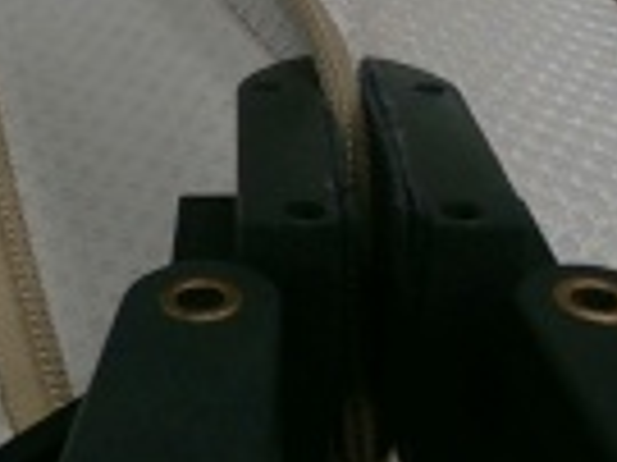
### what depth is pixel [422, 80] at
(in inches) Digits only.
4.2

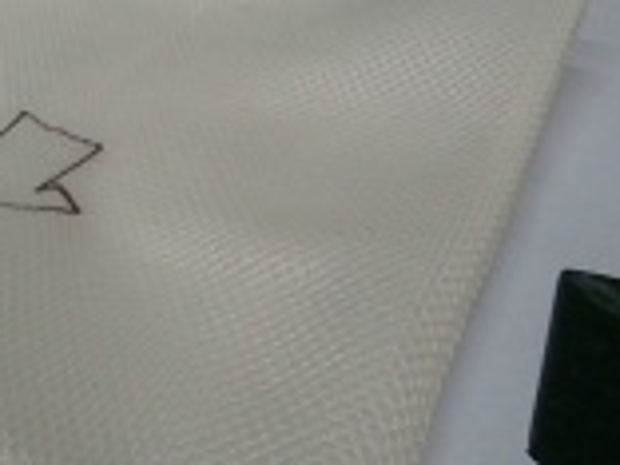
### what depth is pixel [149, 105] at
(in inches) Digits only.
12.2

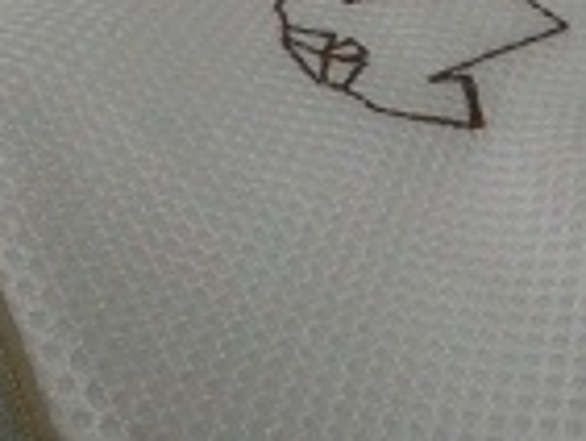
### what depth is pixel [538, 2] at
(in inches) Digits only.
8.4

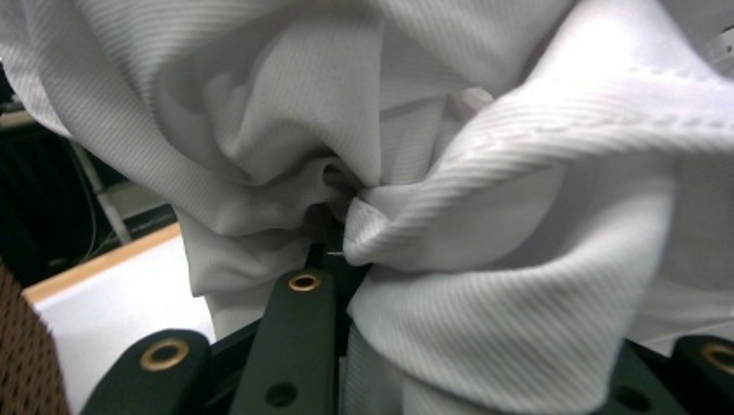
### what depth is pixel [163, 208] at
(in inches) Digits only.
66.2

